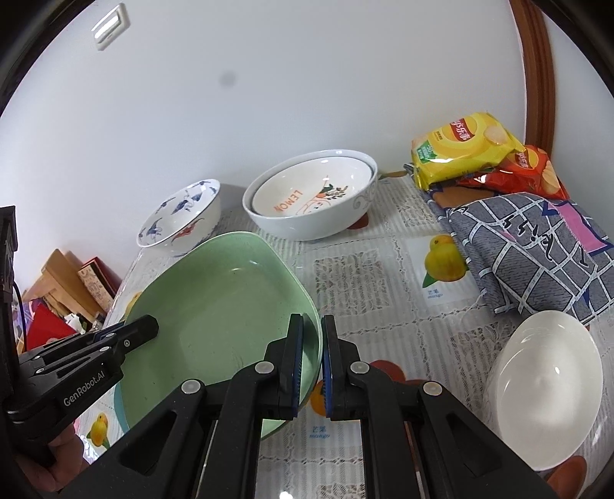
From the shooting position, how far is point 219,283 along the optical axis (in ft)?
0.548

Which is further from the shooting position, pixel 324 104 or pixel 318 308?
pixel 324 104

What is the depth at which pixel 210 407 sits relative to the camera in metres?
0.061

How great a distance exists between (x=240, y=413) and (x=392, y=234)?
27.7 centimetres

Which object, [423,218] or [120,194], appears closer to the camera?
[423,218]

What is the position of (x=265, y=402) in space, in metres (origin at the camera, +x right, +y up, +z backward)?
(-0.015, -0.044, -0.065)

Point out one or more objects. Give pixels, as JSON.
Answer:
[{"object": "white plate", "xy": [545, 387]}, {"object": "grey checked cloth", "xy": [529, 253]}]

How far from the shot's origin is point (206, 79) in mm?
285

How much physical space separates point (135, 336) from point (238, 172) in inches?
14.33

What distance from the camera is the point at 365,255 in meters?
0.275

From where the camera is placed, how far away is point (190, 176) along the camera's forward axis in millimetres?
412

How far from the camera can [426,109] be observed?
0.326 meters

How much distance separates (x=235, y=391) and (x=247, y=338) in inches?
2.97

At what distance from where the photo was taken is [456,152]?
0.263m

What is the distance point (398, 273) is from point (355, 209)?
0.287ft

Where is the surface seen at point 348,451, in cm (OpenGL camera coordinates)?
(2.9, -15.1, -14.3)

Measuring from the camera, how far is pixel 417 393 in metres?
0.065

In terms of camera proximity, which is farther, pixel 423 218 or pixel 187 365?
pixel 423 218
